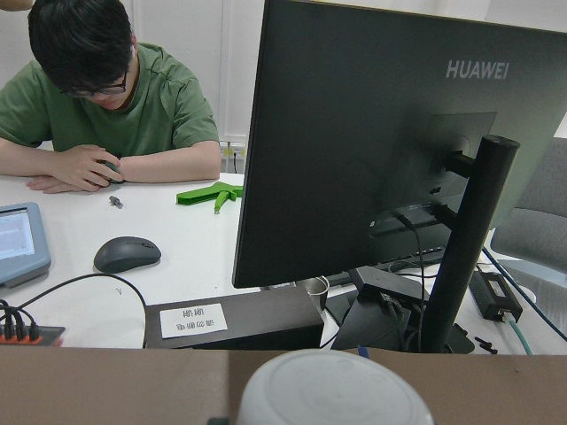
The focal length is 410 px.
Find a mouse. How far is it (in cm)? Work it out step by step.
Location: (125, 252)
Edges: (94, 261), (154, 245)
Span in pixels = √((154 − 94)² + (261 − 245)²) = 62 px
Actual span ≈ 10.1 cm
Distance from the camera = focal length × actual span / span in pixels = 410 × 10.1 / 62 = 66.8 cm
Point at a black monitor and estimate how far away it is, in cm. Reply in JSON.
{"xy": [368, 96], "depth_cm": 41.0}
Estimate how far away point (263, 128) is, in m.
0.382
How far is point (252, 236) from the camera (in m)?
0.452
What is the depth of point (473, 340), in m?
0.643
